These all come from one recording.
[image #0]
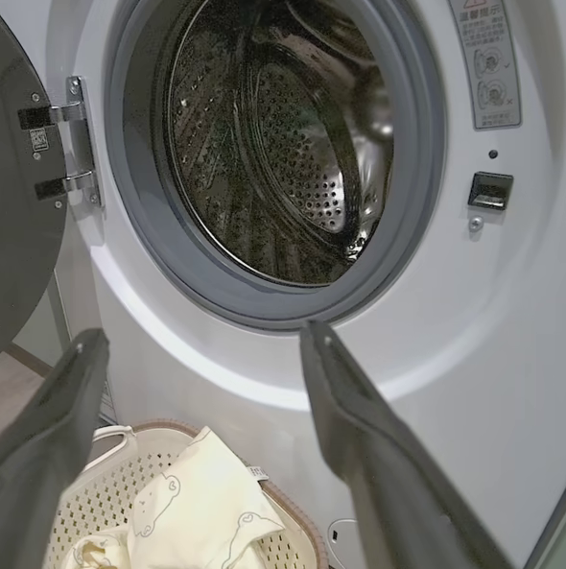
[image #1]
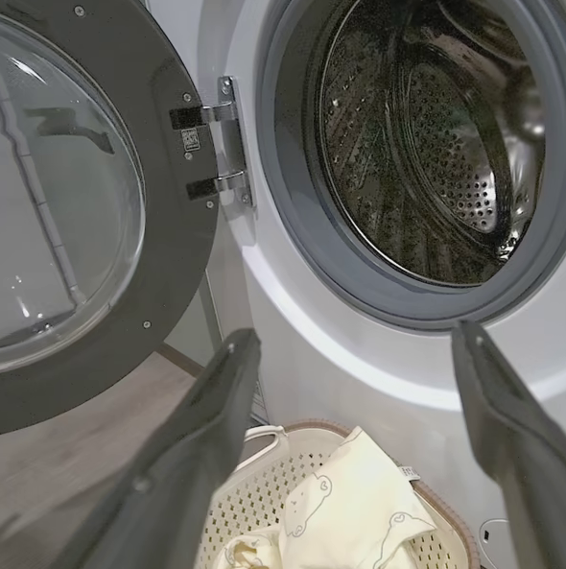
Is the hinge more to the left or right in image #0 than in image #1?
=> left
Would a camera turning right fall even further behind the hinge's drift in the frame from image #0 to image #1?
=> no
